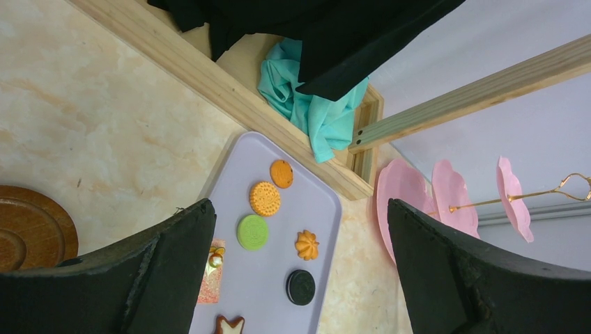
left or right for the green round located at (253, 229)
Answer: Left.
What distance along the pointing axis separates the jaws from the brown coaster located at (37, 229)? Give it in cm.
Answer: 3.8 centimetres.
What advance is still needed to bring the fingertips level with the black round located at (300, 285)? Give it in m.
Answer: 0.060 metres.
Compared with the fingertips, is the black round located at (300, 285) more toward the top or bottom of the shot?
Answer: Bottom.
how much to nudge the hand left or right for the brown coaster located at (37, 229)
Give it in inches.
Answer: 8.6 inches left.
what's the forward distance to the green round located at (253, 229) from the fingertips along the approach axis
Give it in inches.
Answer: 4.3 inches.
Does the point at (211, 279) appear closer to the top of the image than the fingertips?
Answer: No.
